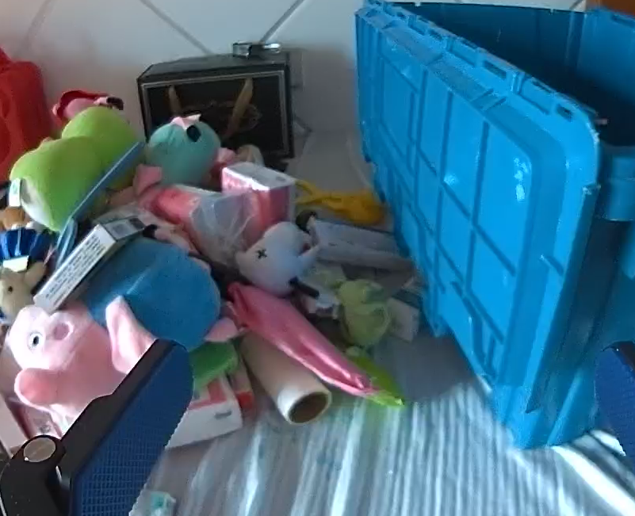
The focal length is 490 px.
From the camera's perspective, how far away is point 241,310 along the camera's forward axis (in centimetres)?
44.2

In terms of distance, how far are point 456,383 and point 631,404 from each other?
0.387m

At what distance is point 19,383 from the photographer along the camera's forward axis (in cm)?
30.8

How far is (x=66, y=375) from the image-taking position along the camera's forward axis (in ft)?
1.068

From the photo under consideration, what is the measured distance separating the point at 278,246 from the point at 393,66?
0.681ft

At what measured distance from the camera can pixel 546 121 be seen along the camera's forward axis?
0.205 meters

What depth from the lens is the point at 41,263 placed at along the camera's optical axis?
432mm

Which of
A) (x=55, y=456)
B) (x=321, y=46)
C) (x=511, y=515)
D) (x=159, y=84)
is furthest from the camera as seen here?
(x=321, y=46)

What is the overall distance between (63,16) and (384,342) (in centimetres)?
87.3

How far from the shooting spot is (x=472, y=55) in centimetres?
28.9

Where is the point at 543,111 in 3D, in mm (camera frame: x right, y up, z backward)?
(107, 69, -208)

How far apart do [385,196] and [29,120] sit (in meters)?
0.715

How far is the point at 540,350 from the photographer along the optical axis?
0.247m

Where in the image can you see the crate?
(602, 200)

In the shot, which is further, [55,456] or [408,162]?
[408,162]

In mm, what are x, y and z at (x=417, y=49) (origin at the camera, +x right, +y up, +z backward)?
(79, 171, -371)

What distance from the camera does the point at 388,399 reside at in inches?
16.09

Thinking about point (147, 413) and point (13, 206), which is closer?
point (147, 413)
